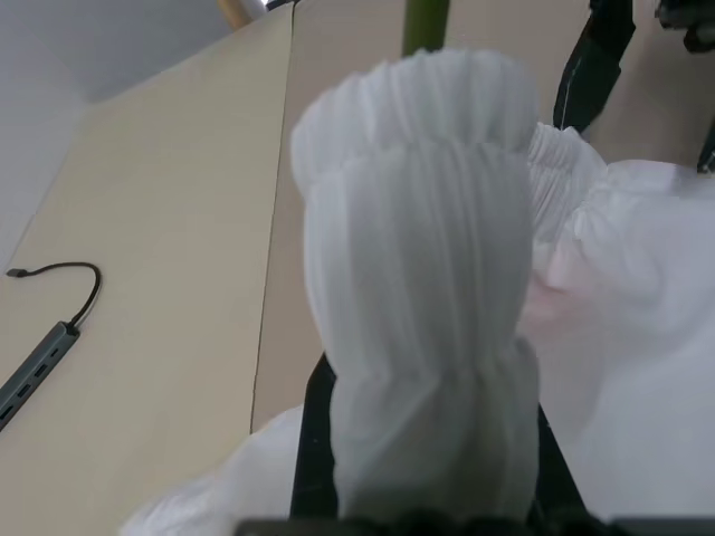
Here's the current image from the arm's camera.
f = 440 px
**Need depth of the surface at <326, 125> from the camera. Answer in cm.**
Approximately 6.0 cm.

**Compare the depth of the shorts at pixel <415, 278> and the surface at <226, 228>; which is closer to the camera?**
The shorts at pixel <415, 278>.

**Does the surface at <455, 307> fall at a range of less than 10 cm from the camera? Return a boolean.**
True

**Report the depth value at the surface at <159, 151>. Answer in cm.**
Approximately 56.5 cm.

